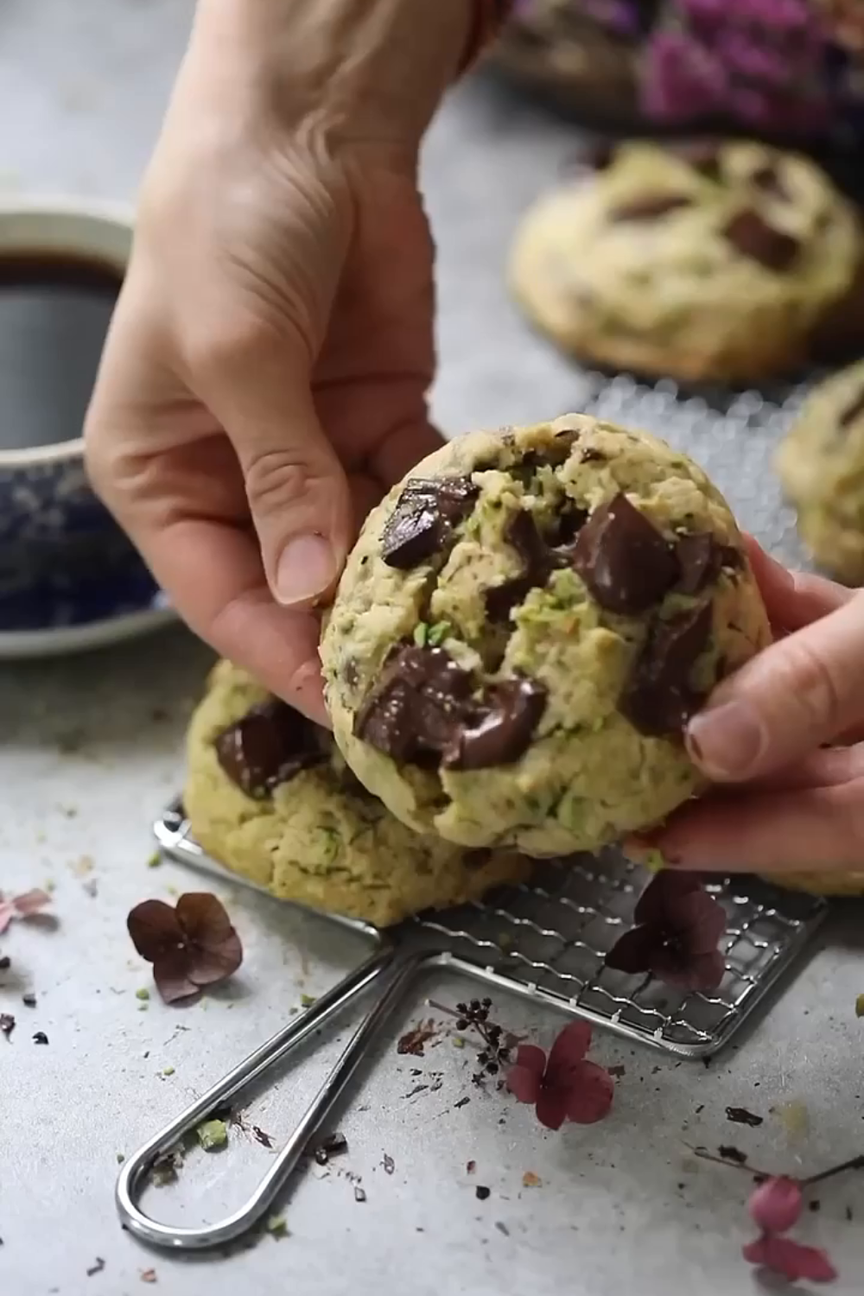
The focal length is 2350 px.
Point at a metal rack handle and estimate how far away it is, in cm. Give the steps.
Position in the image: (243, 1083)
Endpoints: (142, 1238), (403, 961)
Size in pixels = √((403 - 142)² + (1238 - 961)²) = 381 px
Physical size ≈ 8.0 cm
Distance = focal length · physical size / size in pixels = 2350 · 8.0 / 381 = 49.3 cm
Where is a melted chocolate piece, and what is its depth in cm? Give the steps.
Position in the image: (447, 713)
Endpoints: (363, 704), (535, 725)
Size in pixels = √((535 - 363)² + (725 - 704)²) = 173 px
Physical size ≈ 3.4 cm
Distance = focal length · physical size / size in pixels = 2350 · 3.4 / 173 = 46.2 cm
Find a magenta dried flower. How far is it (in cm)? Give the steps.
Position in the image: (674, 935)
Endpoints: (669, 984), (680, 873)
Size in pixels = √((680 - 669)² + (984 - 873)²) = 112 px
Physical size ≈ 2.4 cm
Distance = focal length · physical size / size in pixels = 2350 · 2.4 / 112 = 50.4 cm
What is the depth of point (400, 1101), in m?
0.50
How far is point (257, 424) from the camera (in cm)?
51.8
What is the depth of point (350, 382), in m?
0.60
